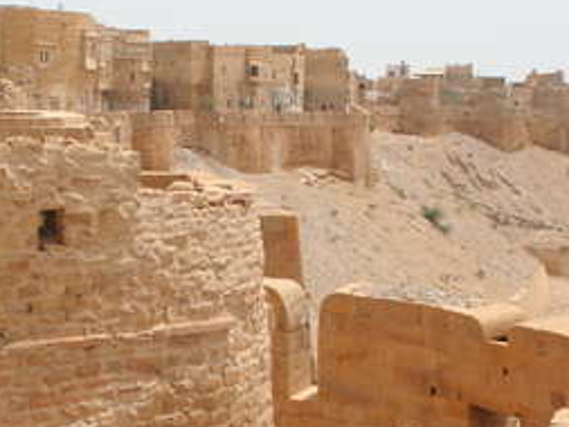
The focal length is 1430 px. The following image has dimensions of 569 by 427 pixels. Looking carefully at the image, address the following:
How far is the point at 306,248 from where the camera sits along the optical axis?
4034 cm

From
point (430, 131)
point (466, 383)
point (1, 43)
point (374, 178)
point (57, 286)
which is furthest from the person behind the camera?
point (430, 131)

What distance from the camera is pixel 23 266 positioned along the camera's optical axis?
822cm

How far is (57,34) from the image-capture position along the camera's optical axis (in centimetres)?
4091

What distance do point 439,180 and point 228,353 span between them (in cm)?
4874

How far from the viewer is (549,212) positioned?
59751 mm

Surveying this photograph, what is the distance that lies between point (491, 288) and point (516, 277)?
285 cm

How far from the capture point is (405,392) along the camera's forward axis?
12389 mm

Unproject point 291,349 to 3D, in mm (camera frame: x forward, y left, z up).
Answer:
(13034, -61, -1244)

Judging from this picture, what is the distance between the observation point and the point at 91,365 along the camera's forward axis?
8.40 meters

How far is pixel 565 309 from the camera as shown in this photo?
45716 millimetres

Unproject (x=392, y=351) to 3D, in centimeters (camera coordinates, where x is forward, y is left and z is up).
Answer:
(1245, -94, -121)

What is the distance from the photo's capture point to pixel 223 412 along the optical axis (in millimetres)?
9139

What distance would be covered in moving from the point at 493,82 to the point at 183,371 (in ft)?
188

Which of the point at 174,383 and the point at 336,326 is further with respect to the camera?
the point at 336,326

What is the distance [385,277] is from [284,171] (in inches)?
367

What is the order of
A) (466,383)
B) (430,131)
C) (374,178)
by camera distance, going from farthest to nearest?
(430,131)
(374,178)
(466,383)

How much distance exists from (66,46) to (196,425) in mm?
33439

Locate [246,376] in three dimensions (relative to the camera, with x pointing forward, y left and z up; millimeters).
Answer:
(9417, 253, -1078)

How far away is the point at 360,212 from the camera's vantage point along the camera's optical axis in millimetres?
46881

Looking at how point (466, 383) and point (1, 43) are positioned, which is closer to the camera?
point (466, 383)

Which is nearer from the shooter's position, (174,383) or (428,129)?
(174,383)

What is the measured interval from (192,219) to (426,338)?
3791mm
